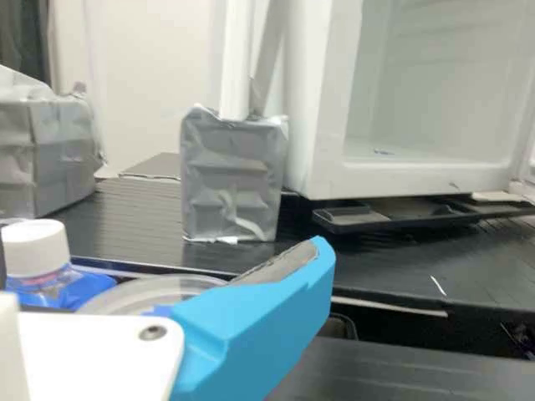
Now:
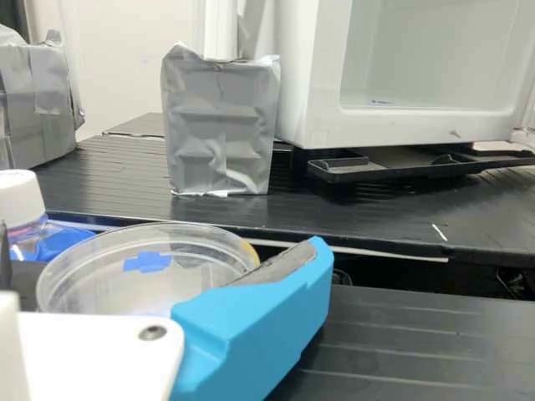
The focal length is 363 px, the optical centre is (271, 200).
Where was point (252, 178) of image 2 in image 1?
[260, 226]
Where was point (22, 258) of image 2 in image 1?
[46, 304]
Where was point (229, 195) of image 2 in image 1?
[238, 241]
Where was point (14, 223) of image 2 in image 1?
[41, 271]
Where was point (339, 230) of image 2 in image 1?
[342, 281]
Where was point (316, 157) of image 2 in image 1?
[320, 206]
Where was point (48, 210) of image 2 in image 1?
[71, 257]
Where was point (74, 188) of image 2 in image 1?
[93, 232]
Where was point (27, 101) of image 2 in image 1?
[53, 150]
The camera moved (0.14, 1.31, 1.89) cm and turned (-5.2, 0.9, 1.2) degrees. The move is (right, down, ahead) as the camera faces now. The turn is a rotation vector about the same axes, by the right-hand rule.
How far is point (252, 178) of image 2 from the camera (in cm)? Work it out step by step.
Same point in image 1: (260, 226)
Lens distortion: small
Without the rotation = (260, 226) rotated by (5.2, -0.9, -1.2) degrees = (255, 193)
Shift in y = 193 - 178 = 15 px
Pixels from centre = 193 - 200 = -7 px
Depth = (focal length * move down - pixels from centre * move ahead) / shift = (363 * 1.31 - (-7) * 1.89) / 15 = (475.53 - (-13.23)) / 15 = 488.76 / 15 = 32.6 cm
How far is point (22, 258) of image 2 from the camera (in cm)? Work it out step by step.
Same point in image 1: (46, 304)
Lens distortion: small
Without the rotation = (46, 304) rotated by (5.2, -0.9, -1.2) degrees = (45, 275)
Shift in x = 45 - 22 = 23 px
Pixels from centre = 45 - 271 = -226 px
Depth = (focal length * move right - pixels from centre * move ahead) / shift = (363 * 0.14 - (-226) * 1.89) / 23 = (50.82 - (-427.14)) / 23 = 477.96 / 23 = 20.8 cm
